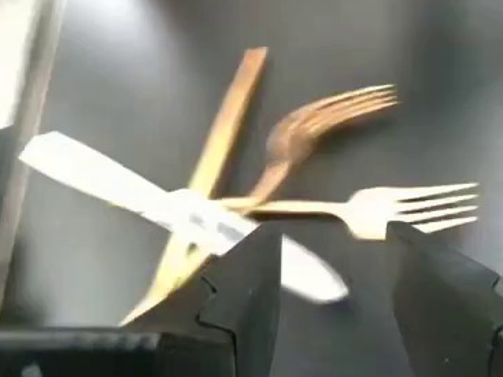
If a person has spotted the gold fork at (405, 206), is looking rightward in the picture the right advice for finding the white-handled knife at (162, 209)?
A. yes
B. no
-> B. no
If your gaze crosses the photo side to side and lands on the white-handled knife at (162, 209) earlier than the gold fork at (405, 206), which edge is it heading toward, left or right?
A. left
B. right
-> B. right
